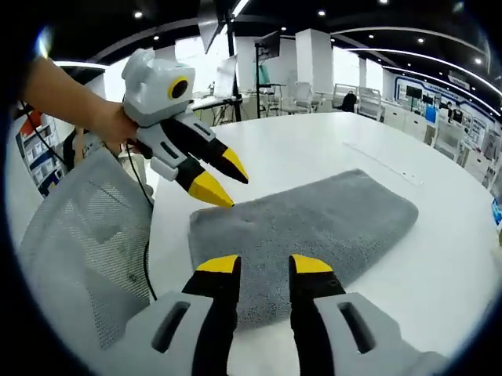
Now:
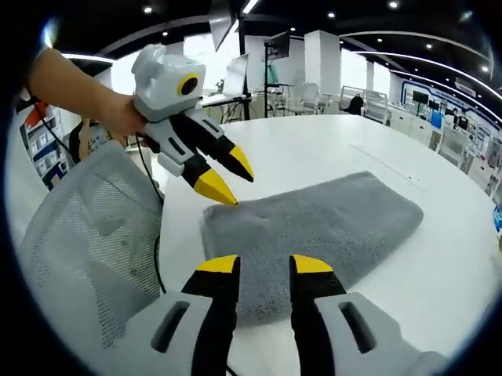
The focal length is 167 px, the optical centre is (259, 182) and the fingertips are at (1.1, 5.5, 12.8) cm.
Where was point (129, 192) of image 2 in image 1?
[121, 198]
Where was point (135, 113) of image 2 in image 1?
[126, 120]
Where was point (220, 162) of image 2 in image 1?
[213, 165]
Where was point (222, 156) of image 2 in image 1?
[215, 159]
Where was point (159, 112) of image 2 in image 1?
[150, 116]
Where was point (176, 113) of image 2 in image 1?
[166, 118]
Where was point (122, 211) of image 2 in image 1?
[117, 218]
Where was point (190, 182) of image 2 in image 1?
[184, 185]
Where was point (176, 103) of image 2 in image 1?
[167, 107]
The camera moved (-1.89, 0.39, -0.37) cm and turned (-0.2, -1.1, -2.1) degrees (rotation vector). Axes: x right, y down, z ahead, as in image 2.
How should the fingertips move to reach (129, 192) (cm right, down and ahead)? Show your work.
In image 1: (121, 198)
Lens distortion: too large to triangulate
Depth by eye ≈ 22.6 cm
Right of the camera ≈ -22.9 cm
Down from the camera ≈ 1.7 cm
From the fingertips = (right, down, depth) - fingertips = (-22.9, 1.7, 22.6) - (1.1, 5.5, 12.8) = (-24.0, -3.8, 9.8) cm
Between the fingers? no
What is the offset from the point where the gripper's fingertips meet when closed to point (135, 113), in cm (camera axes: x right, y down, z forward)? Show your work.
In image 1: (126, 120)
Lens distortion: too large to triangulate
Depth by eye ≈ 14.6 cm
Right of the camera ≈ -15.1 cm
Down from the camera ≈ -8.3 cm
From the fingertips = (right, down, depth) - fingertips = (-15.1, -8.3, 14.6) - (1.1, 5.5, 12.8) = (-16.2, -13.8, 1.8) cm
Between the fingers? no
